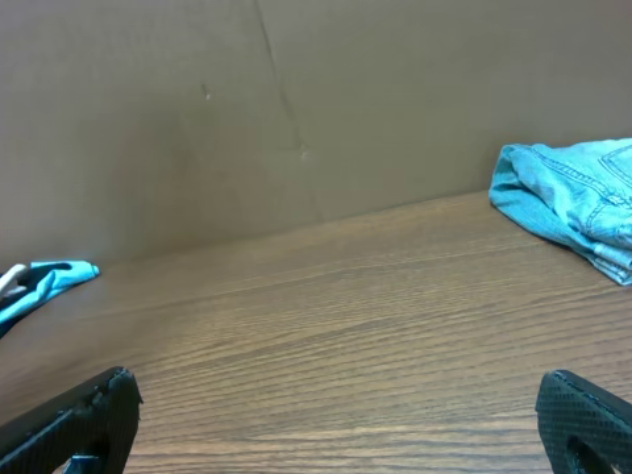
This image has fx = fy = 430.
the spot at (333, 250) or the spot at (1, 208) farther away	the spot at (1, 208)
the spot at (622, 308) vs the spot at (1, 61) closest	the spot at (622, 308)
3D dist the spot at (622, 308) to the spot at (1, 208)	86.1 cm
